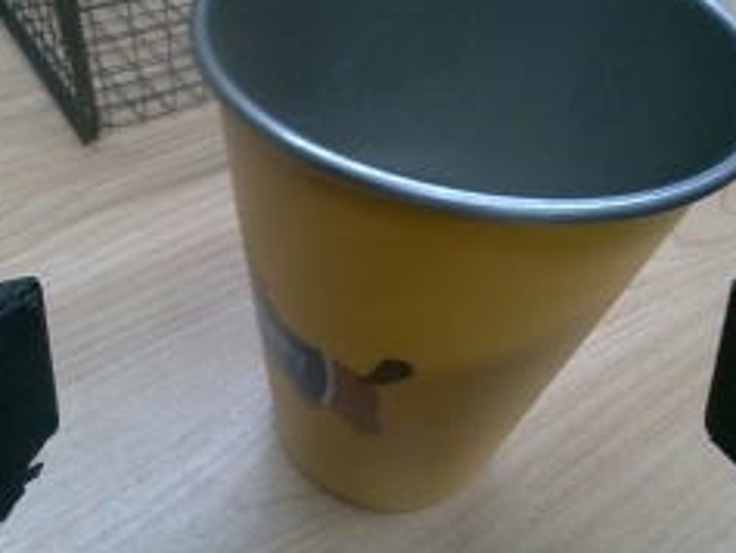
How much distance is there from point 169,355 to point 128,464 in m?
0.034

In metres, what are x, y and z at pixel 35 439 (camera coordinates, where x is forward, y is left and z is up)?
(0.079, 0.040, -0.020)

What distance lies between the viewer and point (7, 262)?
8.00 inches

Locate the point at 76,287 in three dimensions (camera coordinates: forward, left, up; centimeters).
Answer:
(20.1, 9.0, -0.3)

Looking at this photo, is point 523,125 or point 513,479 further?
point 513,479

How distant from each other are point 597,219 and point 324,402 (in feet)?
0.228

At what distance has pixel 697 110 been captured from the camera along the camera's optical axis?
0.366 feet

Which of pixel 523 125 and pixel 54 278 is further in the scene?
pixel 54 278

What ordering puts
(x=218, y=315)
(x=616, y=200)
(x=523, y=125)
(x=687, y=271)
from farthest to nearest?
(x=687, y=271) → (x=218, y=315) → (x=523, y=125) → (x=616, y=200)

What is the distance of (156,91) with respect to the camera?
0.269 meters

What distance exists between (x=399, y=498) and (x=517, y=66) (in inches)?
3.94

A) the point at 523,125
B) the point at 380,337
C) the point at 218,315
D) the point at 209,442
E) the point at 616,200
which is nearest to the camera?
the point at 616,200

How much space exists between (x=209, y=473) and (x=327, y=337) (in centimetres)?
7.9

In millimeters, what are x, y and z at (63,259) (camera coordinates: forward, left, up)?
(207, 97, 5)

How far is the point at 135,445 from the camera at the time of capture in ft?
0.560

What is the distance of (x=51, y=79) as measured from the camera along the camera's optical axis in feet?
0.840

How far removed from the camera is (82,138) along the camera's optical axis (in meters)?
0.242

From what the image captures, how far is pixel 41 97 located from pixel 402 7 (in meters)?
0.184

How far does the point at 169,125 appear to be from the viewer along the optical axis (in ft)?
0.839

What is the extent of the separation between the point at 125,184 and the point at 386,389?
6.12 inches

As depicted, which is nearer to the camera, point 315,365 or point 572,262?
point 572,262

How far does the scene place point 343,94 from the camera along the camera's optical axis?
146mm

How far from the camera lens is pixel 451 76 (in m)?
0.149
